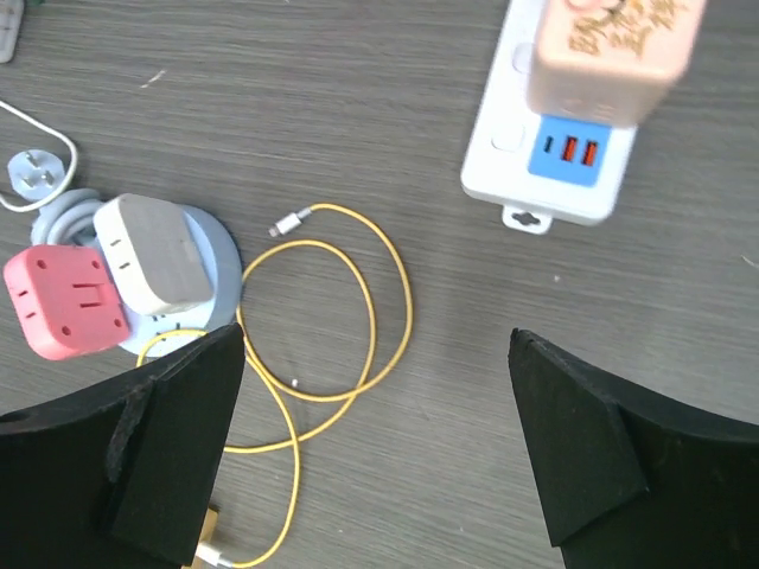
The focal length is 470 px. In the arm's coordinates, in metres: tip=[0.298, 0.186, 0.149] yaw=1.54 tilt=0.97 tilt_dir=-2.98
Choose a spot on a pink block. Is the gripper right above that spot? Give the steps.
Pink block: pixel (67, 302)
Going straight down, the gripper lands at: (437, 328)
Offset right in the picture ≈ -0.195 m
Offset up in the picture ≈ 0.014 m
Picture right, in the arm's axes = (cos(yaw), sin(yaw)) = (cos(1.54), sin(1.54)) = (0.031, 1.000)
Picture up, in the arm's axes = (-sin(yaw), cos(yaw)) = (-1.000, 0.031)
Move = offset right × picture right + offset up × picture up = -0.195 × (0.031, 1.000) + 0.014 × (-1.000, 0.031) = (-0.020, -0.195) m
New position = tip + move = (0.298, 0.186) + (-0.020, -0.195) = (0.278, -0.009) m
Length of the move = √((-0.020)² + (-0.195)²) = 0.196 m
Lined up (within 0.02 m)? 0.196 ≥ 0.02, so no
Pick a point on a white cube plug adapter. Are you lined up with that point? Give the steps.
White cube plug adapter: pixel (148, 245)
Going straight down, the gripper lands at: (437, 328)
Offset right in the picture ≈ -0.137 m
Offset up in the picture ≈ 0.043 m
Picture right, in the arm's axes = (cos(yaw), sin(yaw)) = (cos(1.54), sin(1.54)) = (0.031, 1.000)
Picture up, in the arm's axes = (-sin(yaw), cos(yaw)) = (-1.000, 0.031)
Move = offset right × picture right + offset up × picture up = -0.137 × (0.031, 1.000) + 0.043 × (-1.000, 0.031) = (-0.047, -0.136) m
New position = tip + move = (0.298, 0.186) + (-0.047, -0.136) = (0.251, 0.050) m
Length of the move = √((-0.047)² + (-0.136)²) = 0.144 m
Lined up (within 0.02 m)? 0.144 ≥ 0.02, so no
